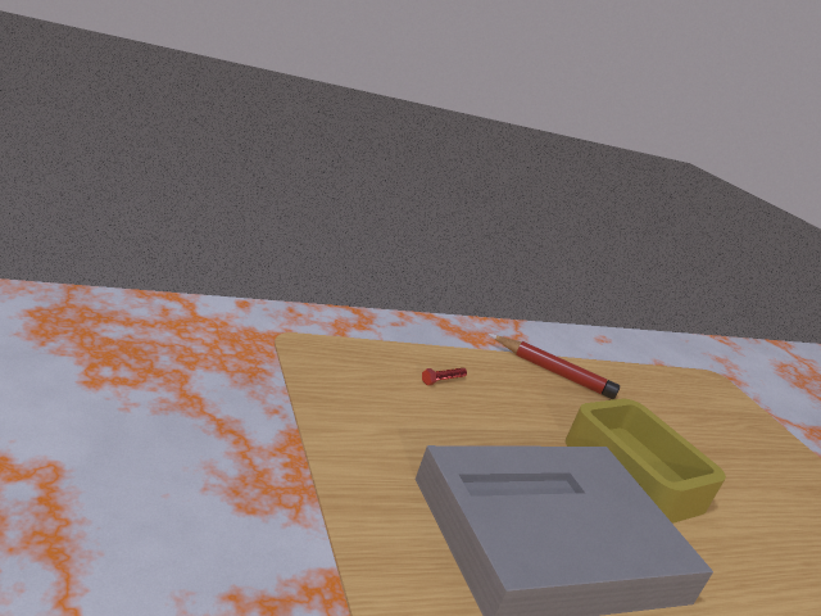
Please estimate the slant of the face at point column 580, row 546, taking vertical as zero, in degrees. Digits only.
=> 90
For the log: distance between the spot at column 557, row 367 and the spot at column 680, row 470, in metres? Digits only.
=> 0.113
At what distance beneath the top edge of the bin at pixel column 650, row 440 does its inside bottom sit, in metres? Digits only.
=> 0.018
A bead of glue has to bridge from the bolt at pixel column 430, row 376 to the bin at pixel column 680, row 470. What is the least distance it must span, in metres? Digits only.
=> 0.073
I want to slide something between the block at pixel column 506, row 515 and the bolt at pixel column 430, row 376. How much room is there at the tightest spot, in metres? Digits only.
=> 0.082
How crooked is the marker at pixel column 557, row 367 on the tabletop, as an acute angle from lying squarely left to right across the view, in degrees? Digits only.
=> 24
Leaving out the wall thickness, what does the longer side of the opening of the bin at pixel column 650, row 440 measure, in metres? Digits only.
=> 0.065
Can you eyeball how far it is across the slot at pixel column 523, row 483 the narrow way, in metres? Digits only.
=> 0.015
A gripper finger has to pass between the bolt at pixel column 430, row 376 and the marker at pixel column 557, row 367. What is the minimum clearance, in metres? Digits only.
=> 0.063
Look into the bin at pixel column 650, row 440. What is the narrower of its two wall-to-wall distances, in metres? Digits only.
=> 0.043
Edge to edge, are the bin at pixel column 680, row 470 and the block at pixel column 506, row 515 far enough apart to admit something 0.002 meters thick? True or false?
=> true
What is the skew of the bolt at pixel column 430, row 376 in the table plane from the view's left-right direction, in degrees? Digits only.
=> 36
